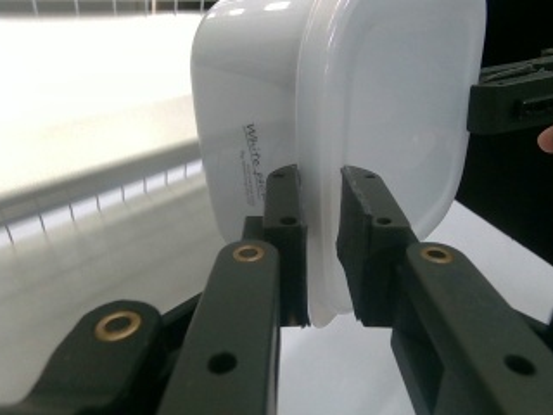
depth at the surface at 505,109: 17.3cm.
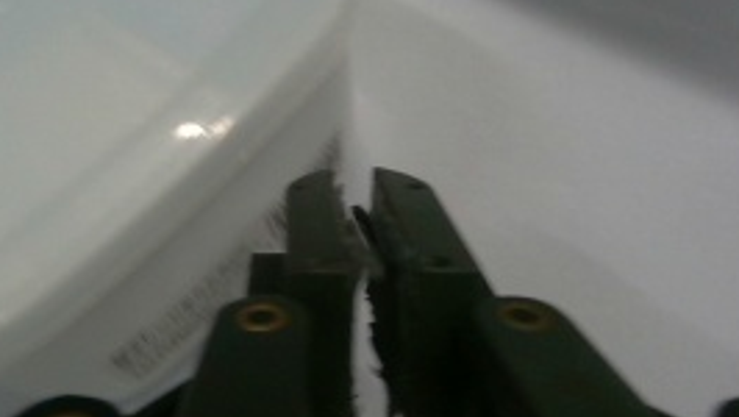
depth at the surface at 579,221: 15.6cm.
